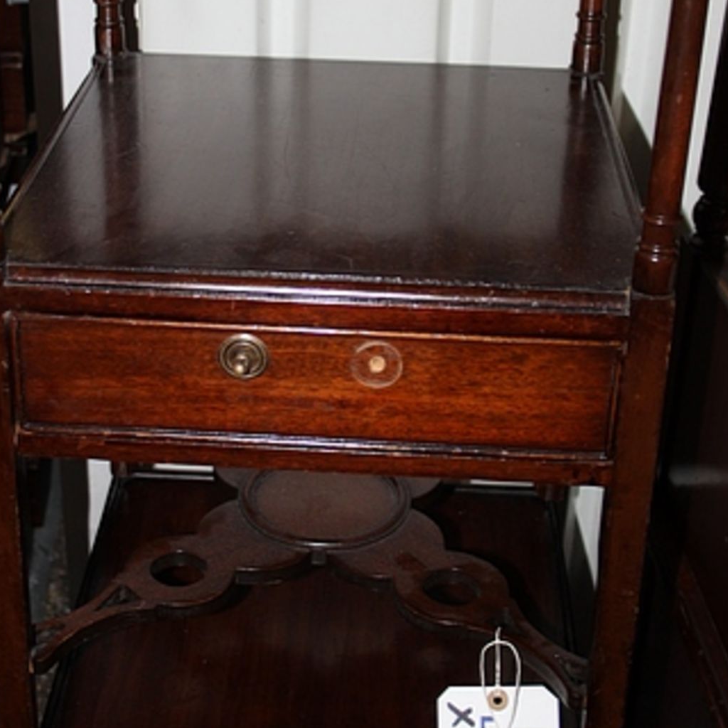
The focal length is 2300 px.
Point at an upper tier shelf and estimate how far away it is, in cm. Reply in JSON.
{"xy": [335, 180], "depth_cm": 124.0}
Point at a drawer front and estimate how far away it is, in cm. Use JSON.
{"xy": [313, 383], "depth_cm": 115.7}
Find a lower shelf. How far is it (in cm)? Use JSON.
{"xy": [274, 702], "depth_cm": 133.9}
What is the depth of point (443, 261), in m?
1.151
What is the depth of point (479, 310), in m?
1.128
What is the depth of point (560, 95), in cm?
136.7
